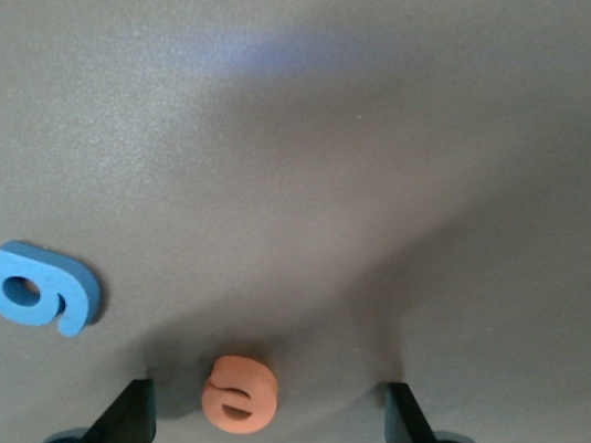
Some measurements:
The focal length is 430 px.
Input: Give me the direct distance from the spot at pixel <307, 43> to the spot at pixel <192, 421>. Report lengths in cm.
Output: That's roughly 13.2 centimeters.
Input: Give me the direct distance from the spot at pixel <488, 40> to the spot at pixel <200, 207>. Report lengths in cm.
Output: That's roughly 9.3 centimeters.
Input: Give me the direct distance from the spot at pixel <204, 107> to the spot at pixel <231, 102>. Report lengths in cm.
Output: That's roughly 0.8 centimeters.
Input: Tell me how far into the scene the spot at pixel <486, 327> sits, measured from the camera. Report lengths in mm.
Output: I'd say 137 millimeters.
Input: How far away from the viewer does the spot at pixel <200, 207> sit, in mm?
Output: Around 130 millimeters.
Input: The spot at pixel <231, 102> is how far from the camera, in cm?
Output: It's roughly 12.2 centimeters from the lens.
